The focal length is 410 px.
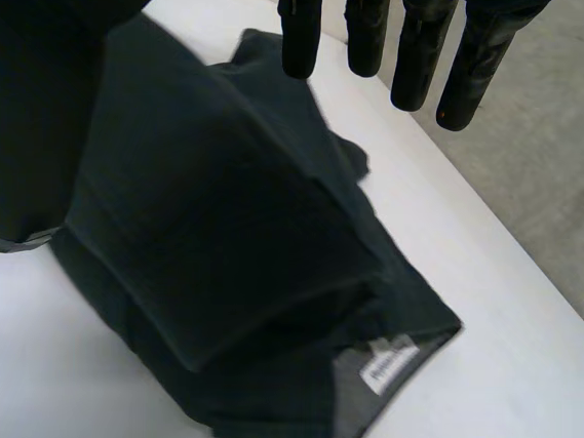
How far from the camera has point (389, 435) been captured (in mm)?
244

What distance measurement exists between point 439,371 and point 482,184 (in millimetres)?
494

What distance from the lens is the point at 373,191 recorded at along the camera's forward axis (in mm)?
460

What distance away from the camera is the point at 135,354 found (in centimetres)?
19.4

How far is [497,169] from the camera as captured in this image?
699mm

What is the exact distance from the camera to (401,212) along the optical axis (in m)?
0.466

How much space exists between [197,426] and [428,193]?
0.464 meters

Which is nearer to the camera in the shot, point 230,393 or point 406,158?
point 230,393

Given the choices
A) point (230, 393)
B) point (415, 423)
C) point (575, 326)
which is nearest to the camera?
point (230, 393)

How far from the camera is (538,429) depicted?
13.22 inches

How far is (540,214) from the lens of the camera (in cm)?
64.7

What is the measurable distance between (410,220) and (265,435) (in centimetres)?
32.9

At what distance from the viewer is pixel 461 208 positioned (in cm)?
60.2

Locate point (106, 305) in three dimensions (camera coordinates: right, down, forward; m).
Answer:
(-0.091, 0.042, 0.195)

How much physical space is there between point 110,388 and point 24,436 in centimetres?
3.4

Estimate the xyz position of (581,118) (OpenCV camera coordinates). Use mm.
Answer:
(436, -152, 611)

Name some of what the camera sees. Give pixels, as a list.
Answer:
- small white label (390,361)

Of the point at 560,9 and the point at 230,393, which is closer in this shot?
the point at 230,393
